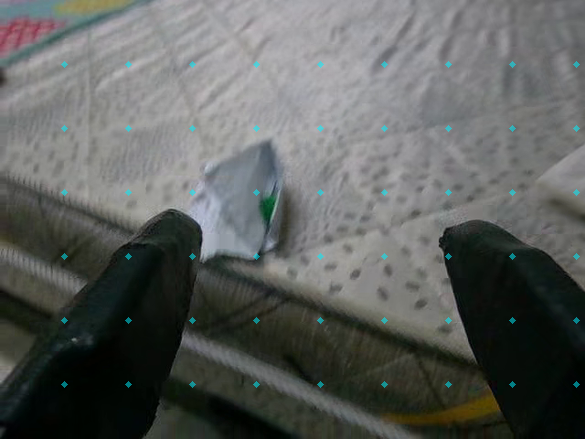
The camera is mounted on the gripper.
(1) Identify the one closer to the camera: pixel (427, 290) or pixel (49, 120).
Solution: pixel (427, 290)
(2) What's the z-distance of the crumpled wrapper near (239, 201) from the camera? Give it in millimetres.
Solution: about 253 millimetres
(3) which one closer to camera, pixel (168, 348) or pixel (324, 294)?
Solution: pixel (168, 348)
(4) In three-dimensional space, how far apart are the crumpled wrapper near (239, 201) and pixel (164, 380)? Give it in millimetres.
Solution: about 183 millimetres
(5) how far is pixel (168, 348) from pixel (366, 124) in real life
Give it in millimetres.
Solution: about 320 millimetres
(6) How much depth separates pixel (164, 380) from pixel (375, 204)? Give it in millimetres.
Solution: about 205 millimetres
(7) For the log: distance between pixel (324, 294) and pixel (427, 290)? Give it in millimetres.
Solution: about 64 millimetres
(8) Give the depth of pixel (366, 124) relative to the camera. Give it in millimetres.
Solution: about 359 millimetres
